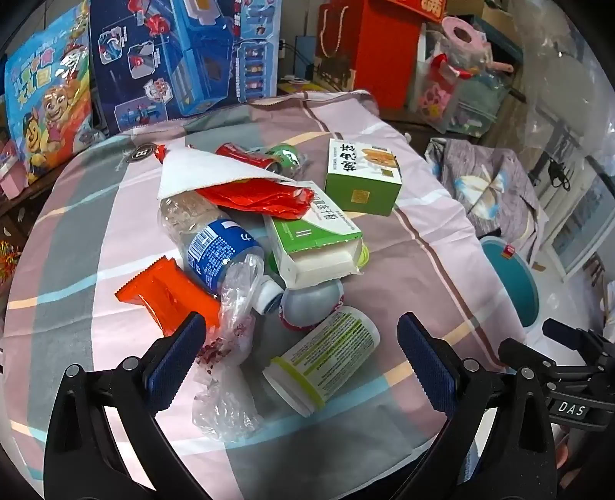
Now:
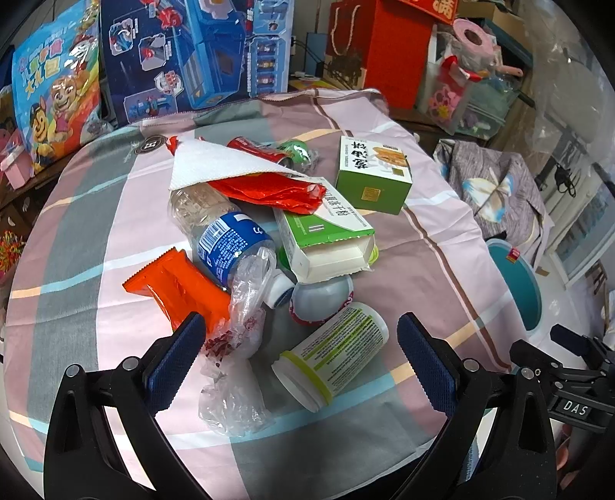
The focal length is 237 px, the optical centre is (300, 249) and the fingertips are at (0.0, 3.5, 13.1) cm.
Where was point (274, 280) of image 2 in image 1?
[262, 286]
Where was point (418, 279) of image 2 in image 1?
[410, 280]
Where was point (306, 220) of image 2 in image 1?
[294, 225]
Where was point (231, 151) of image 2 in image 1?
[218, 158]
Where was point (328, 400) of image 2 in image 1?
[319, 404]
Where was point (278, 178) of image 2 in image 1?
[265, 183]
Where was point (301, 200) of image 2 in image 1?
[288, 206]
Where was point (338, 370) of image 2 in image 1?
[328, 375]
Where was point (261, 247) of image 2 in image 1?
[248, 254]
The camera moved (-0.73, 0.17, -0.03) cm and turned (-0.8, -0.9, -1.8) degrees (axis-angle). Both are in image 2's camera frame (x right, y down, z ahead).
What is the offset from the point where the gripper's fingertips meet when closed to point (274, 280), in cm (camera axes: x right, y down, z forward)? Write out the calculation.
Same point in image 1: (262, 286)
Lens distortion: small
With the camera's turn undone = (262, 286) rotated by (0.8, 0.9, 1.8) degrees = (265, 281)
Parallax in x = 265 - 274 = -9 px, too small to triangulate
Depth by eye ≈ 19.3 cm
Right of the camera = (x - centre x) × depth / focal length = (274 - 300) × 19.3 / 237 = -2.1 cm
Down from the camera = (y - centre y) × depth / focal length = (280 - 249) × 19.3 / 237 = 2.5 cm
Offset = (right, down, depth) - fingertips = (-2.1, 2.5, 19.3) - (0.0, 3.5, 13.1) = (-2.1, -1.0, 6.2) cm
Would the fingertips close on that exact spot? no
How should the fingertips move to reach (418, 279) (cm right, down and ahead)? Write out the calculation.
Same point in image 1: (410, 280)
Lens distortion: small
With the camera's turn undone = (410, 280) rotated by (0.8, 0.9, 1.8) degrees = (413, 280)
Parallax in x = 413 - 418 = -5 px, too small to triangulate
Depth by eye ≈ 25.5 cm
Right of the camera ≈ 13.9 cm
Down from the camera ≈ 3.5 cm
Offset = (right, down, depth) - fingertips = (13.9, 3.5, 25.5) - (0.0, 3.5, 13.1) = (13.9, 0.0, 12.4) cm
Would the fingertips close on that exact spot? no
